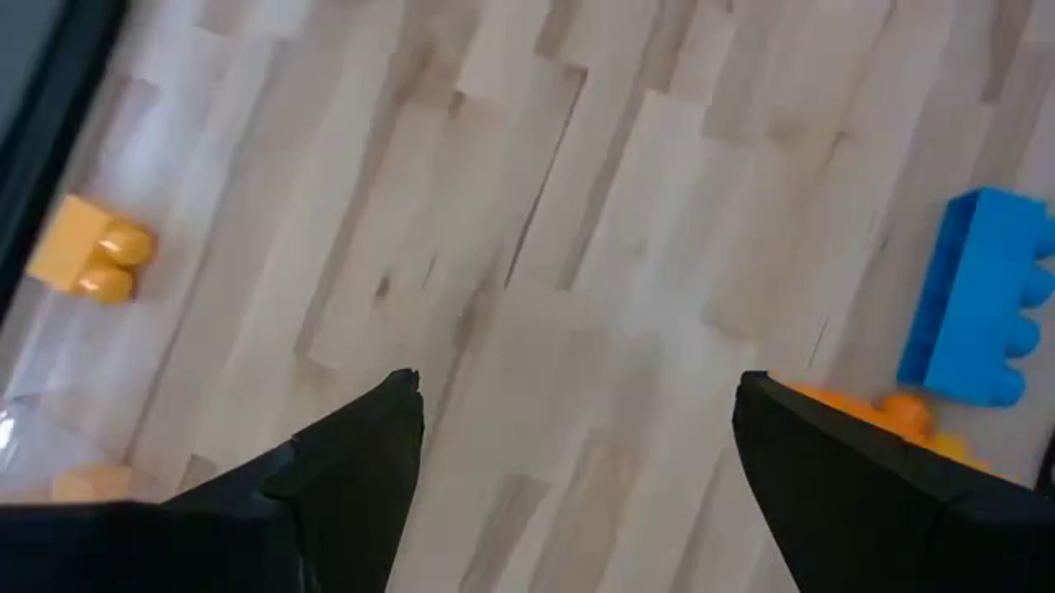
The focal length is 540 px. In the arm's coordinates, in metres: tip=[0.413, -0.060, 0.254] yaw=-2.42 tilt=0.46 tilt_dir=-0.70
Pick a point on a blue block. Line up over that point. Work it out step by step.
Blue block: pixel (973, 331)
Where the gripper would land: (575, 368)
Gap right in the image ~ 0.239 m
Gap up in the image ~ 0.023 m
Image right, in the arm's axes = (cos(yaw), sin(yaw)) = (cos(-2.42), sin(-2.42)) = (-0.751, -0.661)
Image up, in the arm's axes = (-sin(yaw), cos(yaw)) = (0.661, -0.751)
Move = gap right * image right + gap up * image up = 0.239 * (-0.751, -0.661) + 0.023 * (0.661, -0.751) = (-0.164, -0.175) m
Goal = tip + move = (0.413, -0.060) + (-0.164, -0.175) = (0.249, -0.235) m
Distance to move = sqrt((-0.164)**2 + (-0.175)**2) = 0.240 m
Already lined up (within 0.02 m)? 0.240 >= 0.02, so no
